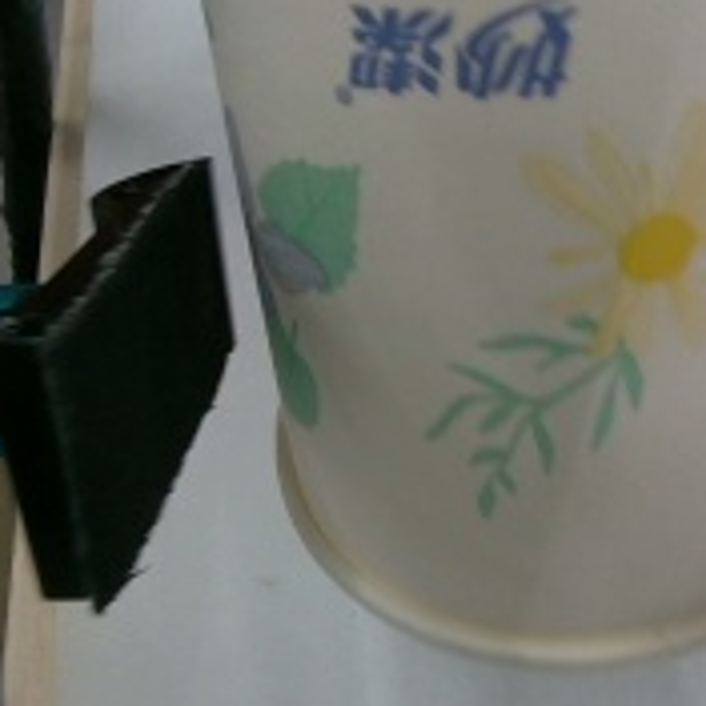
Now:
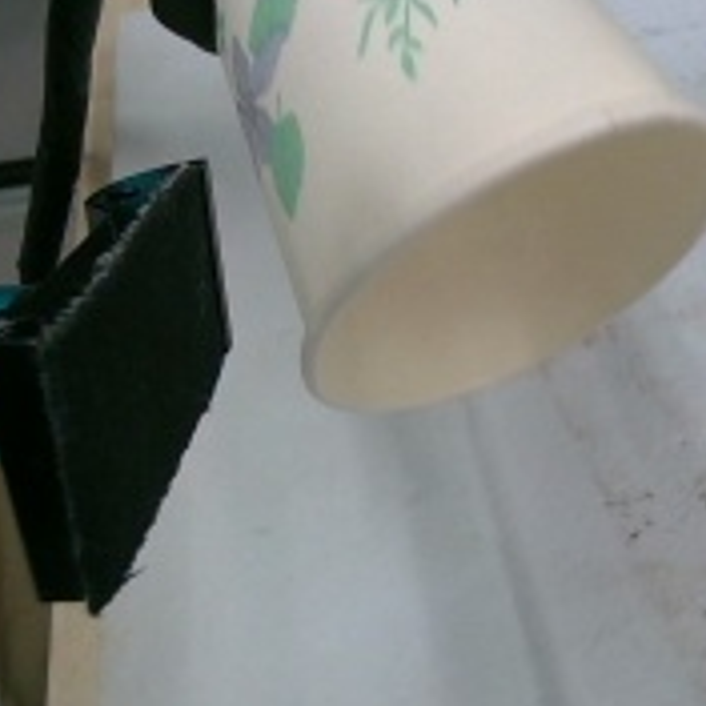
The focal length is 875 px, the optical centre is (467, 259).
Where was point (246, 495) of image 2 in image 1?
[248, 533]
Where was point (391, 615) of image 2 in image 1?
[441, 703]
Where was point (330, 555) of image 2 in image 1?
[358, 616]
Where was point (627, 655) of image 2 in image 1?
out of view
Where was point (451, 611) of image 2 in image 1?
[521, 696]
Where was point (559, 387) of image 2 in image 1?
hidden
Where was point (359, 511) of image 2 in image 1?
hidden
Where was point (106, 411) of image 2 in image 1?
on the gripper
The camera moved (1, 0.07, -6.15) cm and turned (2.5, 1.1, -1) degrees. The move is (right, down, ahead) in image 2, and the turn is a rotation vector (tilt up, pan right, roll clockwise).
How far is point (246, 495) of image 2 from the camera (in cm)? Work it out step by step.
Match in image 1: (248, 533)
Lens distortion: small
Without the rotation = (248, 533) rotated by (-2.5, -1.1, 1) degrees = (221, 573)
Disparity in y = 573 - 495 = 78 px
Pixels from centre = 573 - 259 = 314 px
Depth = (focal length * move down - pixels from centre * move ahead) / disparity = (875 * 0.07 - 314 * (-6.15)) / 78 = (61.25 - (-1931.1)) / 78 = 1992.35 / 78 = 25.5 cm
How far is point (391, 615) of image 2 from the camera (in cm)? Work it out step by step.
Match in image 1: (441, 703)
Lens distortion: small
Without the rotation = (441, 703) rotated by (-2.5, -1.1, 1) degrees = (415, 752)
Disparity in y = 752 - 615 = 137 px
Pixels from centre = 752 - 259 = 493 px
Depth = (focal length * move down - pixels from centre * move ahead) / disparity = (875 * 0.07 - 493 * (-6.15)) / 137 = (61.25 - (-3031.95)) / 137 = 3093.2 / 137 = 22.6 cm
